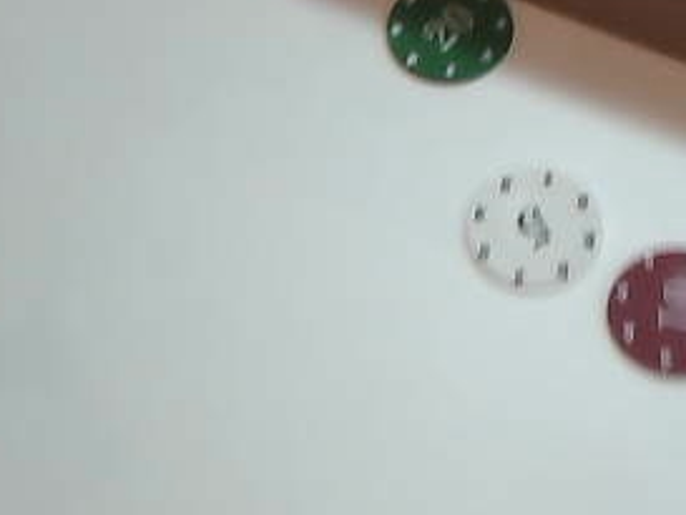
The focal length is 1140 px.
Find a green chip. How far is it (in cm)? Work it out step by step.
Location: (451, 28)
Opposite edges: (388, 28), (513, 28)
Size in the image = 513 − 388 = 125 px
Actual size ≈ 3.8 cm
Depth = focal length × actual size / size in the image = 1140 × 3.8 / 125 = 34.7 cm
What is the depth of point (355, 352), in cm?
31.2
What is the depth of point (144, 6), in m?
0.359
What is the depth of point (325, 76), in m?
0.346
